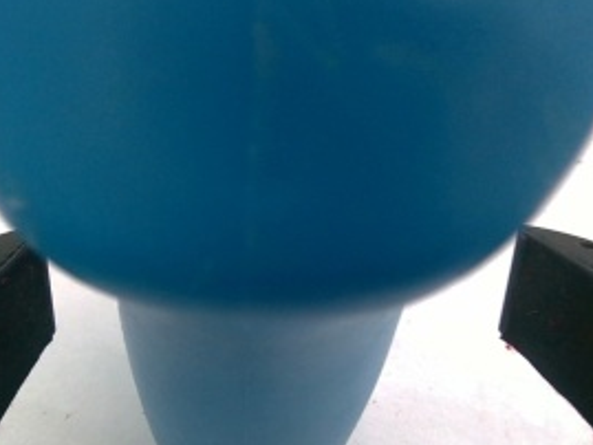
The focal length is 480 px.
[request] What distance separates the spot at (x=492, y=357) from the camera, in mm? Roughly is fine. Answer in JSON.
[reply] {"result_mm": 179}
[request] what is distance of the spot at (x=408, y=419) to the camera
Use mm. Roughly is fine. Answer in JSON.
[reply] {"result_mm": 164}
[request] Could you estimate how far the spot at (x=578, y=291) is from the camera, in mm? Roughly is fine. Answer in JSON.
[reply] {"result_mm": 82}
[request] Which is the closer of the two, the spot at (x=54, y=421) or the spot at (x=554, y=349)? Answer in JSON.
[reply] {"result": "spot at (x=554, y=349)"}
